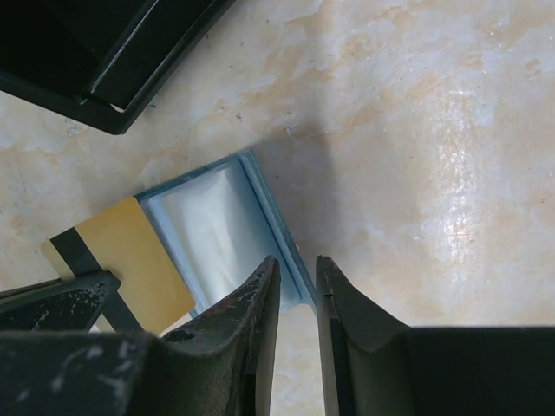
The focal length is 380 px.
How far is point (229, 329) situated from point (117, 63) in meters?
0.153

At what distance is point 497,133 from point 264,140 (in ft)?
0.418

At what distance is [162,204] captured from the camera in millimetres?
228

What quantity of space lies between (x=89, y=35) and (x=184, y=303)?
167 mm

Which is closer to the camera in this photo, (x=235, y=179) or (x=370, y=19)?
(x=370, y=19)

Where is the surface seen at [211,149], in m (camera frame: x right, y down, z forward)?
(-0.039, -0.035, 0.229)

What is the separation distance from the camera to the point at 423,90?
19.2cm

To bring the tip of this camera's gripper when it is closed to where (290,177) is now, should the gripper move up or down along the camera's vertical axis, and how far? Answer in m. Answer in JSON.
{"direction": "up", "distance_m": 0.040}

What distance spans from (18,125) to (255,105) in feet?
0.521

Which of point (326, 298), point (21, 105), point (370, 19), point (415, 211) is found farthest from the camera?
point (21, 105)

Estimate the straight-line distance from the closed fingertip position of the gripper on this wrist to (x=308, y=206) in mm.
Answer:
81

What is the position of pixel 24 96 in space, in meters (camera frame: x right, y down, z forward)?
(-0.110, -0.049, 0.172)

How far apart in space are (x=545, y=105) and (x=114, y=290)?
0.252m

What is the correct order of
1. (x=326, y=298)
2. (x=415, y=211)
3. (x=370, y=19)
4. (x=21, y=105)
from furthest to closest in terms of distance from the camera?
(x=21, y=105), (x=415, y=211), (x=370, y=19), (x=326, y=298)

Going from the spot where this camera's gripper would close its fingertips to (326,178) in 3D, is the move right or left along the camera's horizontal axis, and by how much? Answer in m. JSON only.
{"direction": "right", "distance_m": 0.020}

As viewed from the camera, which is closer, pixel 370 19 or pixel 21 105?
pixel 370 19

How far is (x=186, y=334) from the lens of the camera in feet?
0.245

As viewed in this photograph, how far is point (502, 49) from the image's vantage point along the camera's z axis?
0.178m

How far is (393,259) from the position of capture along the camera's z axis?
22.3cm

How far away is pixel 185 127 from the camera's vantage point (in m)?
0.229

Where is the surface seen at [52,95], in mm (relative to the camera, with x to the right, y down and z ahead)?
(-101, -51, 177)

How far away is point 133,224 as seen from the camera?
22.6 centimetres

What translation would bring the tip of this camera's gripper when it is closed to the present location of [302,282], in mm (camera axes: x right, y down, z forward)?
(7, 25, 86)

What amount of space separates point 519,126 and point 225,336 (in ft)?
0.625

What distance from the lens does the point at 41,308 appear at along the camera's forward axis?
195mm

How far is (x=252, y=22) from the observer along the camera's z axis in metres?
0.202

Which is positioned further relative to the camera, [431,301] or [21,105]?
[21,105]
